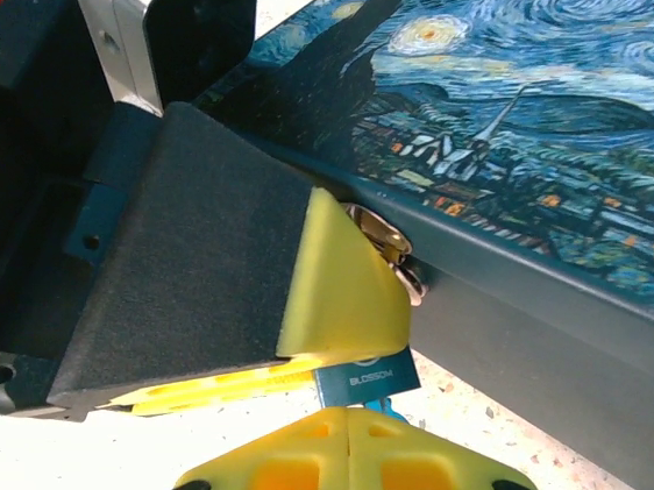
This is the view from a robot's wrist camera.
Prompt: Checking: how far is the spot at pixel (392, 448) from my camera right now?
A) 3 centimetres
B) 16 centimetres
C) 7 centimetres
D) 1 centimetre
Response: C)

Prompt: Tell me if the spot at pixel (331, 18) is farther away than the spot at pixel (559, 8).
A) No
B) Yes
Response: B)

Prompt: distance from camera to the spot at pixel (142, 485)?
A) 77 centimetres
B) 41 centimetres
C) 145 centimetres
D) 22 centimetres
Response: D)

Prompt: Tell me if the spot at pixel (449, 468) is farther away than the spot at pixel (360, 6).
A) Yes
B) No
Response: B)

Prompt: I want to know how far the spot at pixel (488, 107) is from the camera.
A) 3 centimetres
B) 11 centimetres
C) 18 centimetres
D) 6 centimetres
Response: B)

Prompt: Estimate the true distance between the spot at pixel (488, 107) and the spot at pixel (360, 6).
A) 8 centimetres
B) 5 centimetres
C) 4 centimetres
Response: A)

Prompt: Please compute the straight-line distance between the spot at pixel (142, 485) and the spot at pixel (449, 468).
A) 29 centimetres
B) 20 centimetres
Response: B)

